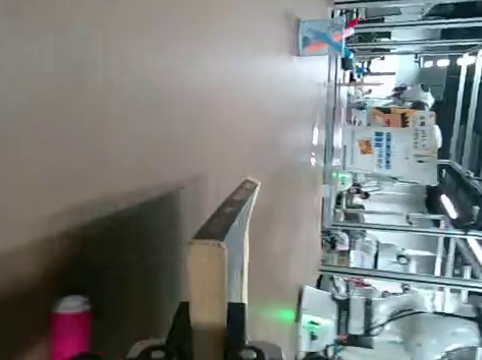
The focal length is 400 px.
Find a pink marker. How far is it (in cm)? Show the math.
Position in the image: (71, 313)
Edges: (51, 330), (90, 330)
Span in the image = 90 − 51 = 39 px
Actual span ≈ 1.8 cm
Distance = focal length × actual span / span in the image = 400 × 1.8 / 39 = 18.5 cm
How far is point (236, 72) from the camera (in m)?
0.456
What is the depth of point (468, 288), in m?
1.711
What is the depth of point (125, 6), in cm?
23.4
